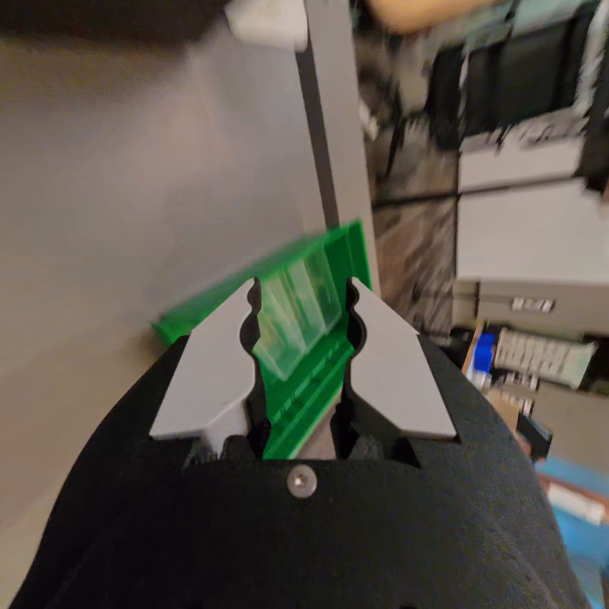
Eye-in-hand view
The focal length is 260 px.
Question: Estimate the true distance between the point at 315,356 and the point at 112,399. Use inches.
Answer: 11.2 inches

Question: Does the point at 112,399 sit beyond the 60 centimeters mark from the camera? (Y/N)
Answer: N

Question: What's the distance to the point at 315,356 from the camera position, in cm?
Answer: 44.4 centimeters

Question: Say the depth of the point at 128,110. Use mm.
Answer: 235 millimeters

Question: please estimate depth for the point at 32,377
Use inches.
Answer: 8.1 inches

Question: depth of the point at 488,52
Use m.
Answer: 1.485 meters

